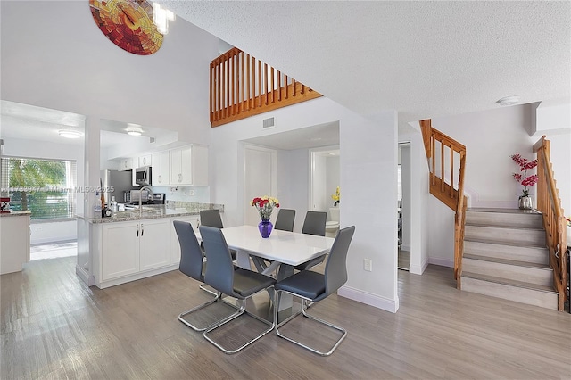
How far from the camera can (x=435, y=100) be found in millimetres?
2330

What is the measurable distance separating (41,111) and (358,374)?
15.2 feet

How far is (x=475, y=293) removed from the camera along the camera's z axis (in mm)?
3107

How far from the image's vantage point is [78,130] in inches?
176

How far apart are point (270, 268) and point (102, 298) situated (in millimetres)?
2144

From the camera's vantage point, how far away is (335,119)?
3162mm

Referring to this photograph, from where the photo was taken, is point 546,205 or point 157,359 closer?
point 157,359

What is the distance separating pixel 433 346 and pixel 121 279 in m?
3.81

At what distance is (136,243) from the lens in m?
3.61

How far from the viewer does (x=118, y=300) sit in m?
2.95

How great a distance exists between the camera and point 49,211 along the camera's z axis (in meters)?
6.16

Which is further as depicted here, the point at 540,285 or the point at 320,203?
the point at 320,203

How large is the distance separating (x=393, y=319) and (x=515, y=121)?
406cm

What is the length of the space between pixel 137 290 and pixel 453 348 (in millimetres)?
3551

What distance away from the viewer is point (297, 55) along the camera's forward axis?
1.55 meters

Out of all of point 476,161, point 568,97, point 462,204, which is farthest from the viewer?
point 476,161

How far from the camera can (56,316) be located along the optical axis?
101 inches

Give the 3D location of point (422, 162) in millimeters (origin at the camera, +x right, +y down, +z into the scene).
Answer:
(2199, -437, 3959)

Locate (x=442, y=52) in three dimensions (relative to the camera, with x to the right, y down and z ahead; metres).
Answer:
(0.95, -0.84, 1.50)

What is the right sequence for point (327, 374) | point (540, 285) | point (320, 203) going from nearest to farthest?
point (327, 374) → point (540, 285) → point (320, 203)

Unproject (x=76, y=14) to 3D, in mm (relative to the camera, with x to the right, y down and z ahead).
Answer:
(-2853, -2391, 3363)

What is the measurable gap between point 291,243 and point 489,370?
1.82 meters

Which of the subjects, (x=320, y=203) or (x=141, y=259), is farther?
(x=320, y=203)
